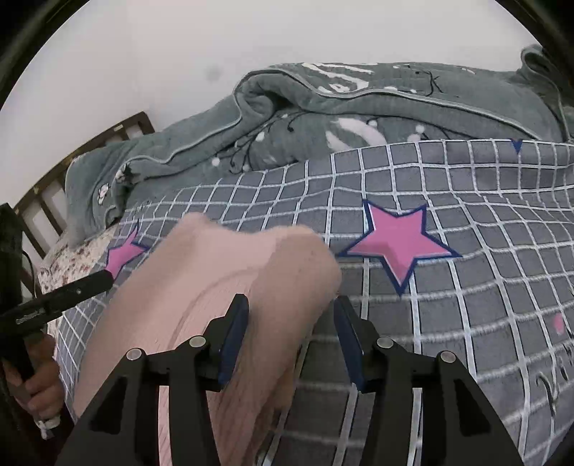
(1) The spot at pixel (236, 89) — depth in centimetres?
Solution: 34.7 cm
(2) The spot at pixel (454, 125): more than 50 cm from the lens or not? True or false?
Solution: False
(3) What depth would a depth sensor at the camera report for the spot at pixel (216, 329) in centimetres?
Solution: 8.4 cm
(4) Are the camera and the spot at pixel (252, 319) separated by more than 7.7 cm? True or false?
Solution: True
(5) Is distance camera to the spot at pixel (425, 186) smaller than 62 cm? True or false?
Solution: True
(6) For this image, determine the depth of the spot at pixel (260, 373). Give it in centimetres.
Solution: 9.6 cm
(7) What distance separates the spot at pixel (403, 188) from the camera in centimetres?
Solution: 25.8 cm
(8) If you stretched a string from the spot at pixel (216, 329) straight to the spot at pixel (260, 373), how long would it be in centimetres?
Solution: 3.5 cm
